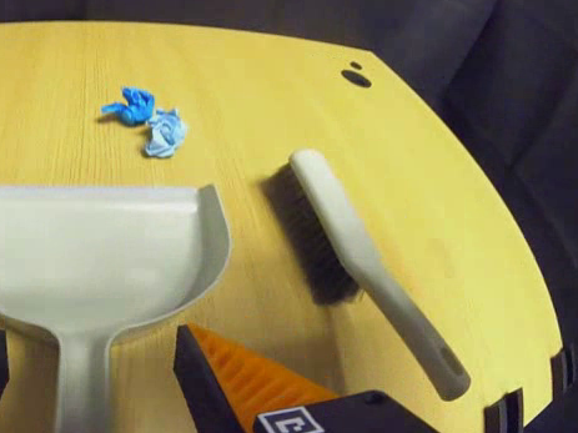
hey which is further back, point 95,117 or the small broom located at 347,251 point 95,117
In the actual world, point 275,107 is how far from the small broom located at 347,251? 27.5 centimetres
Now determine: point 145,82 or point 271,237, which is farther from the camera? point 145,82
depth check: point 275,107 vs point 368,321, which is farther point 275,107
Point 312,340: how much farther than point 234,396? 18.3 centimetres
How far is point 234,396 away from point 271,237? 23.5 centimetres
